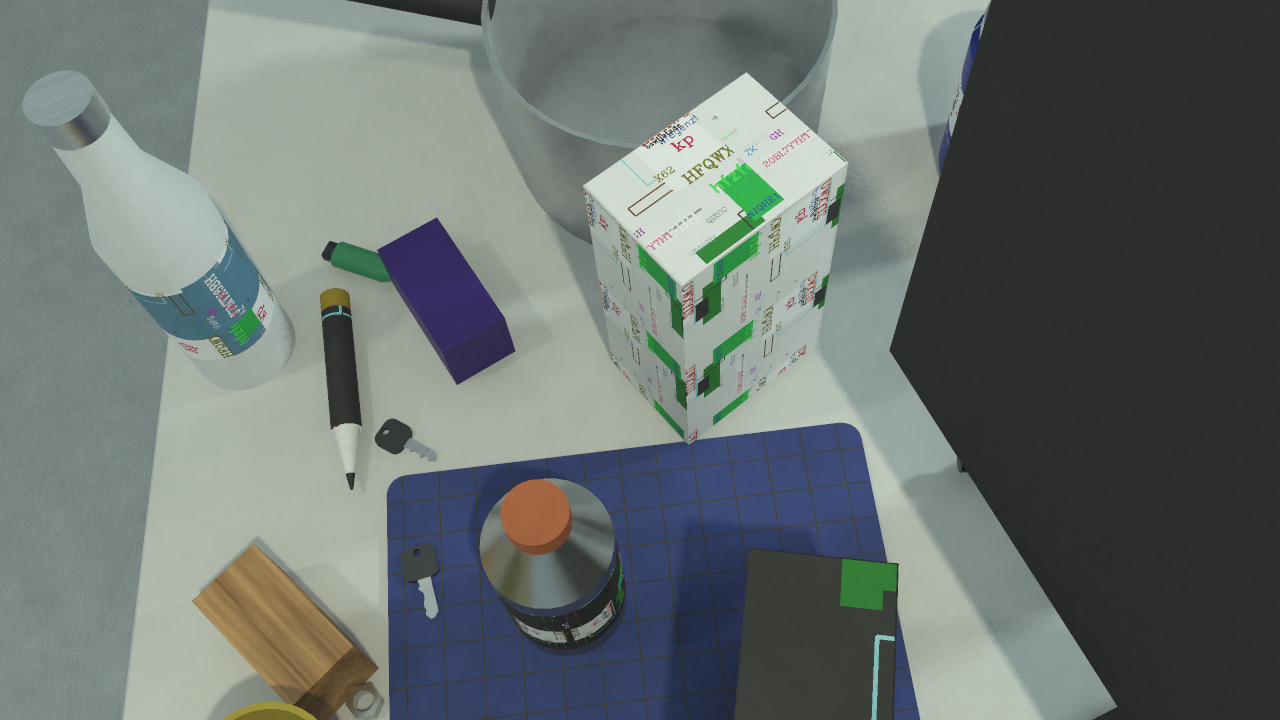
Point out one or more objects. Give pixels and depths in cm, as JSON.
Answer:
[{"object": "bottle", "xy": [555, 565], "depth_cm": 52.5}]

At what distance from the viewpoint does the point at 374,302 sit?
28.56 inches

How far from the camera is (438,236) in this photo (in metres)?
0.695

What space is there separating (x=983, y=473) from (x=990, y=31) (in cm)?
20.5

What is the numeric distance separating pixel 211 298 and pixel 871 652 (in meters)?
0.380

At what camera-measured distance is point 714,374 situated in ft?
2.017

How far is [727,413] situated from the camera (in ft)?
2.211

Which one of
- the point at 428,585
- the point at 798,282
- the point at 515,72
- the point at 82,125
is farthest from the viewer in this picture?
the point at 515,72

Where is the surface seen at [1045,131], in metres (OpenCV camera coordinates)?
(0.115, -0.065, 0.339)

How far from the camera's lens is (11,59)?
182.4cm

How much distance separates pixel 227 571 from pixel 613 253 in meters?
0.253

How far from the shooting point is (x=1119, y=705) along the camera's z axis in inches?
17.97

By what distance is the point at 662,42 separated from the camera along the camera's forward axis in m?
0.799

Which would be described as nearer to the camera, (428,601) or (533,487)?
(533,487)

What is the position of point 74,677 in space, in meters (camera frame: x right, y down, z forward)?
(-0.659, 0.370, 1.390)

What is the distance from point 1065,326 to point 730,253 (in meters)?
0.177

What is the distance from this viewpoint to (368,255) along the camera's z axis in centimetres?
72.6

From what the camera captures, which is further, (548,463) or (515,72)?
(515,72)
